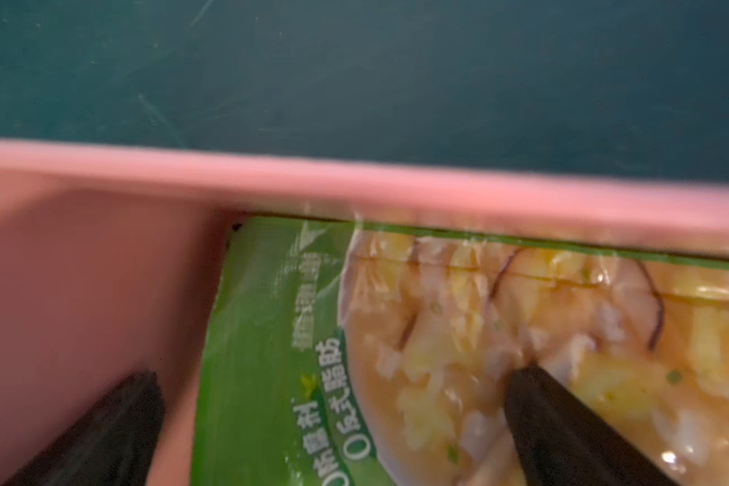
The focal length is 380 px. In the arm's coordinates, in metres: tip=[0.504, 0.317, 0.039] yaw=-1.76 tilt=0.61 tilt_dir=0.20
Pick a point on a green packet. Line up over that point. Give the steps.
Green packet: pixel (372, 328)
Where the gripper would land: (345, 411)
Offset right in the image ≈ 0.008 m
Offset up in the image ≈ 0.021 m
Image right, in the arm's axes = (cos(yaw), sin(yaw)) = (cos(-1.76), sin(-1.76)) = (-0.188, -0.982)
Image up, in the arm's axes = (-sin(yaw), cos(yaw)) = (0.982, -0.188)
Move = offset right × image right + offset up × image up = 0.008 × (-0.188, -0.982) + 0.021 × (0.982, -0.188) = (0.019, -0.012) m
Goal = tip + move = (0.504, 0.317) + (0.019, -0.012) = (0.523, 0.305) m
Distance to move = √(0.019² + (-0.012)²) = 0.022 m
Lined up already (within 0.02 m)? 0.022 ≥ 0.02, so no
